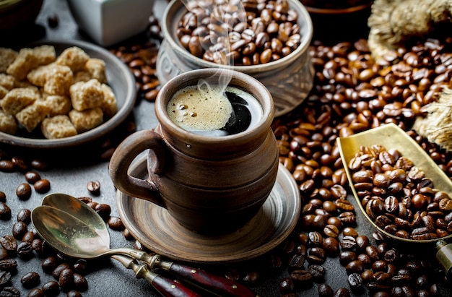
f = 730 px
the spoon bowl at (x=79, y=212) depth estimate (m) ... 0.521
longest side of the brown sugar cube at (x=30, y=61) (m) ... 0.045
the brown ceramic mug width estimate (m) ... 0.104
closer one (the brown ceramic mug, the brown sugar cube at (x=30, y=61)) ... brown ceramic mug
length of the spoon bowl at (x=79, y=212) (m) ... 0.051
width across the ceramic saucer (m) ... 0.119
